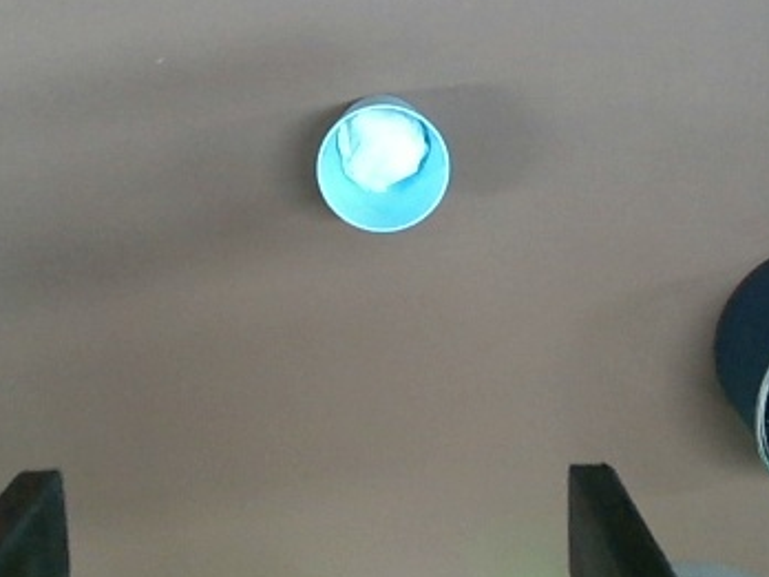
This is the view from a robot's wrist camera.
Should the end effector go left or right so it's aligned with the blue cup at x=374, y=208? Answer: right
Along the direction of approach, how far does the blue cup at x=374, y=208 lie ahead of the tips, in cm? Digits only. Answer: 38.4
